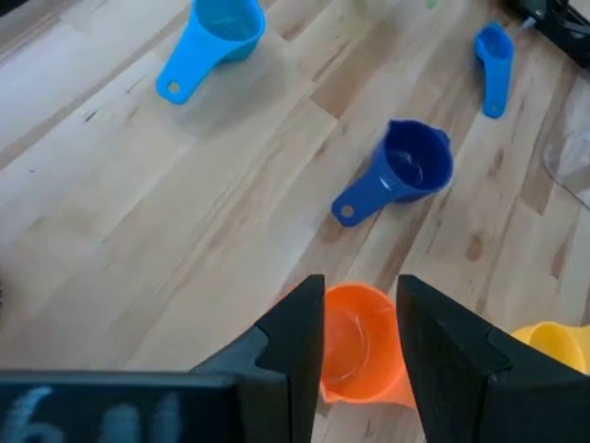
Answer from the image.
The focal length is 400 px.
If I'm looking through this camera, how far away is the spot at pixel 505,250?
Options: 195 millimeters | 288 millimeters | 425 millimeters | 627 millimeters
425 millimeters
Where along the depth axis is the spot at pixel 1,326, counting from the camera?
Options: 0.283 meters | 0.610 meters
0.283 meters
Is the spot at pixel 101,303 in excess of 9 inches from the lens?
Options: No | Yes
Yes
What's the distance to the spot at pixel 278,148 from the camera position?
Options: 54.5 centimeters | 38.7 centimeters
38.7 centimeters
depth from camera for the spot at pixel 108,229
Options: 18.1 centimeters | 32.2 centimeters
32.2 centimeters
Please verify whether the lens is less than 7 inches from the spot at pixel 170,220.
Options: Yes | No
No
